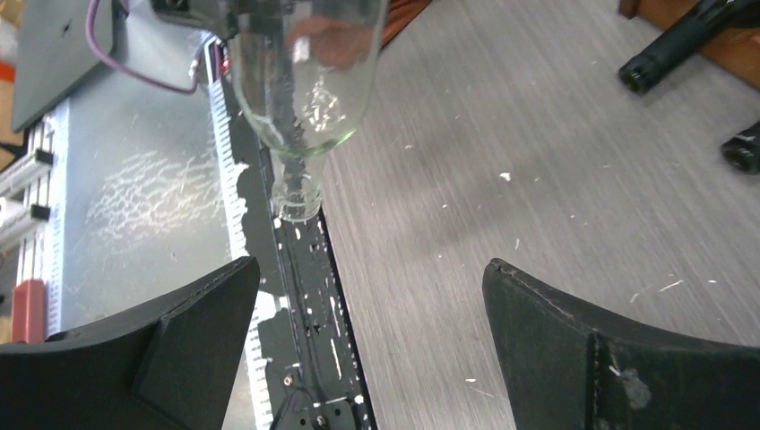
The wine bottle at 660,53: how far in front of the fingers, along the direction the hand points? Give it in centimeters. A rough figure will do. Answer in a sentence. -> Along the gripper's pointing direction, the wine bottle at 660,53 lies ahead of the fingertips by 20 centimeters.
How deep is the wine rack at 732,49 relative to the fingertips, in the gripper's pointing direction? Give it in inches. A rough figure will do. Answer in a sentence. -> Looking down the gripper's axis, the fingertips are behind the wine rack at 732,49 by 8 inches.
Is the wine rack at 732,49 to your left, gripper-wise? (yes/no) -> no
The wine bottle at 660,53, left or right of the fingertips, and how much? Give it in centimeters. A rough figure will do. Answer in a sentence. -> In the left-right direction, the wine bottle at 660,53 is displaced from the claw by 22 centimeters right.
